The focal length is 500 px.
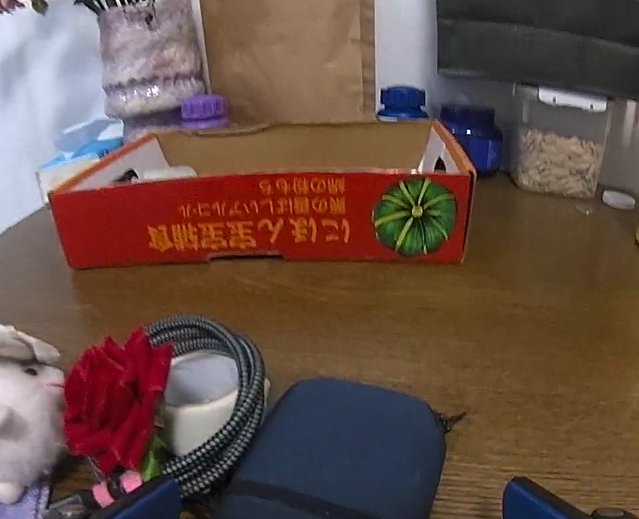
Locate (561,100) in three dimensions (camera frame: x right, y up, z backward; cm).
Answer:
(24.3, 17.7, -45.4)

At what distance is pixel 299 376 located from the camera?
24.5 centimetres

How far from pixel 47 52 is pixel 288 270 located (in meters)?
0.653

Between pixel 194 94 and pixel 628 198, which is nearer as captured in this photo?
pixel 628 198

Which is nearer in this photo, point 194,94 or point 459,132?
point 459,132

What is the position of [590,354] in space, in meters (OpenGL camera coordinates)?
(0.155, -0.048, -0.250)

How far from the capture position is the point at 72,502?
0.513ft

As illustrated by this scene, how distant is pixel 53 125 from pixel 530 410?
827mm

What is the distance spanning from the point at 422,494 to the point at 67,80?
2.641ft

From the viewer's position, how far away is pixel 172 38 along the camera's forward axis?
1.785 ft

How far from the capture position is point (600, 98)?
1.455ft

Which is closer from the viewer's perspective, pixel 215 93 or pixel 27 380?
pixel 27 380

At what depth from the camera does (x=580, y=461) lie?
180 mm

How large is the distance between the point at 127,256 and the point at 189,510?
257mm

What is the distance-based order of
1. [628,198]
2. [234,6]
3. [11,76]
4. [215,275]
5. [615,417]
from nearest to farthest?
[615,417] < [215,275] < [628,198] < [234,6] < [11,76]

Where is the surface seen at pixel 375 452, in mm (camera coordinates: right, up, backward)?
(19, -67, -161)

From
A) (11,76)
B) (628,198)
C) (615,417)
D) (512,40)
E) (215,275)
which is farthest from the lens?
(11,76)

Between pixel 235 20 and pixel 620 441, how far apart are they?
0.578 m

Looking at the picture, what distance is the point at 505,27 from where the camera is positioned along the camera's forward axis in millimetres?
444

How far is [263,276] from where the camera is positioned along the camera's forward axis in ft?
1.137

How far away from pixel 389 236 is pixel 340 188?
0.162 feet

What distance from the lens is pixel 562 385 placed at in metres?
0.227

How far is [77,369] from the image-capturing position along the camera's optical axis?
16.9 centimetres
